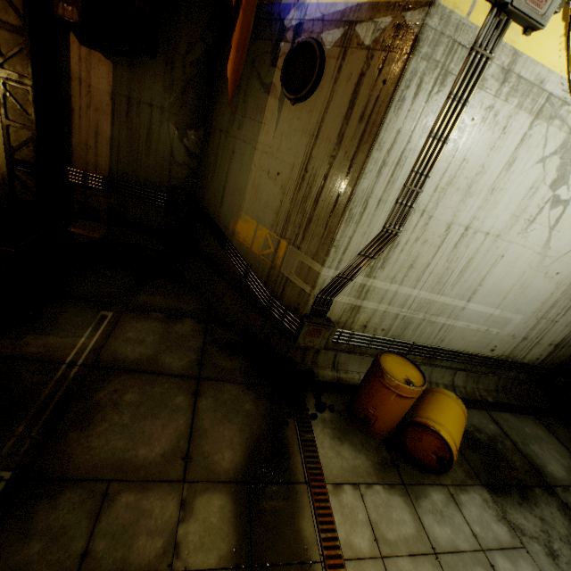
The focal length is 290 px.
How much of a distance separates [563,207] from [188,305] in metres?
6.91

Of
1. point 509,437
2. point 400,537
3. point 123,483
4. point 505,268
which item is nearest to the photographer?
point 123,483

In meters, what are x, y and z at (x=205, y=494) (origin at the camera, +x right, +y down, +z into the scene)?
(-0.89, 2.33, 3.18)

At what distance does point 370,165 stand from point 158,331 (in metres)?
4.38

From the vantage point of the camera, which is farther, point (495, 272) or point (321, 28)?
point (495, 272)

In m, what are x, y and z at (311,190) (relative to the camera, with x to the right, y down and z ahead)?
(0.42, -1.51, 4.54)

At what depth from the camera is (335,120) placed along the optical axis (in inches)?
162

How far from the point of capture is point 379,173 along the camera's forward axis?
3947 mm

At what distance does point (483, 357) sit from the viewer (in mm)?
6223

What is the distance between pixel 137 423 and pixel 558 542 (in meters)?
6.04

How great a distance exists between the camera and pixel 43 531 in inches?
100

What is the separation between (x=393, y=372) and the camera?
4238 mm

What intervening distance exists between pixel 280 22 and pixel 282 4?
9.1 inches

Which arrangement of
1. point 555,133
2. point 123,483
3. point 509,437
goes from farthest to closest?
point 509,437, point 555,133, point 123,483

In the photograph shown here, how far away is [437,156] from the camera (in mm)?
3914

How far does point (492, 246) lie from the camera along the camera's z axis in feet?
15.9

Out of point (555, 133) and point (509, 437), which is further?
point (509, 437)

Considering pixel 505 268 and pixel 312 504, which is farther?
pixel 505 268

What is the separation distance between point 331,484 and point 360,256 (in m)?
3.21

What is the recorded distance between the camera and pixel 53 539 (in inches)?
99.5

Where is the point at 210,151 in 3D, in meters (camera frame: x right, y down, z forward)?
(-1.66, -2.96, 6.29)

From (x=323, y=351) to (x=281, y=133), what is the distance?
396cm

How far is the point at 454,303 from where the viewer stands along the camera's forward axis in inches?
211
